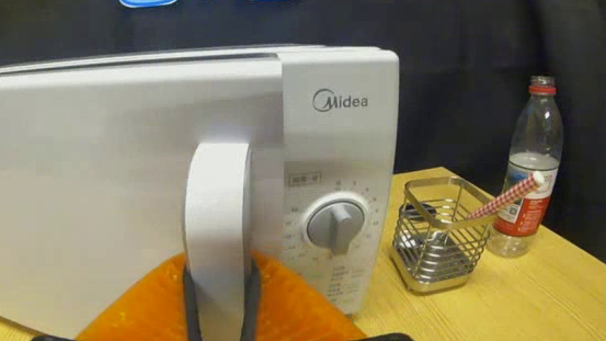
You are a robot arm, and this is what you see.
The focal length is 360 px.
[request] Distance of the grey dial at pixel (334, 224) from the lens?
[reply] 0.210m
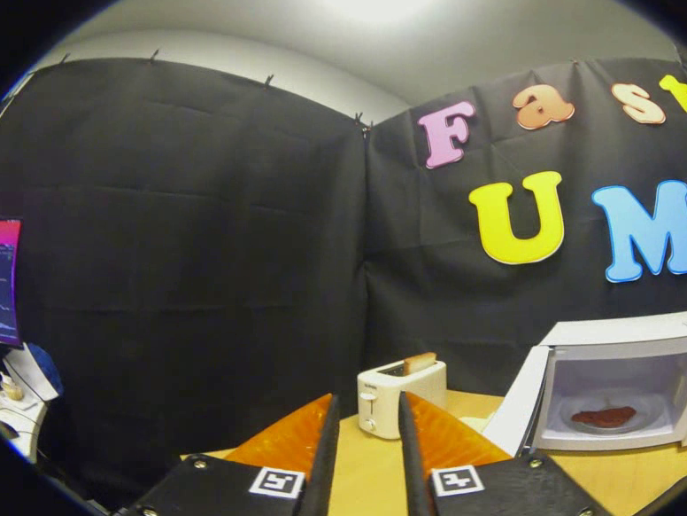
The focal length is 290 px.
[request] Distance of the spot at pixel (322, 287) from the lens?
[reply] 0.976m
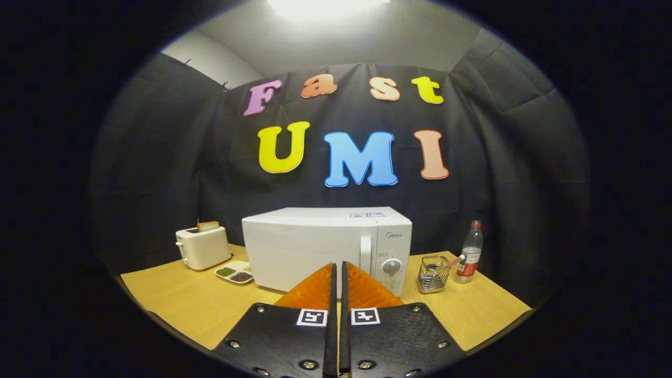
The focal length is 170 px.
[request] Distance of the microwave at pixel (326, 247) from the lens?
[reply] 0.334m
